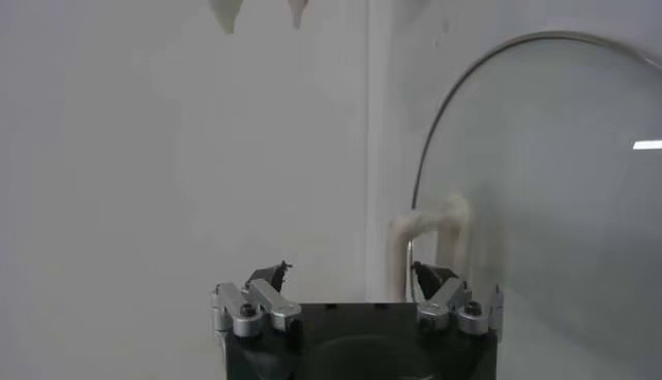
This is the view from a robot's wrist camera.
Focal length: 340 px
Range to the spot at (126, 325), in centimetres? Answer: 56.1 cm
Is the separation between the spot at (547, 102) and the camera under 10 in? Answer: yes
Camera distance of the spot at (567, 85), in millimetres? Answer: 170 mm
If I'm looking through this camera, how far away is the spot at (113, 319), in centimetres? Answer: 55.5 cm
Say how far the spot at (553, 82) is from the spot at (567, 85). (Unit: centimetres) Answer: 1.0 cm
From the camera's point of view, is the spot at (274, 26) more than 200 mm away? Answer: yes
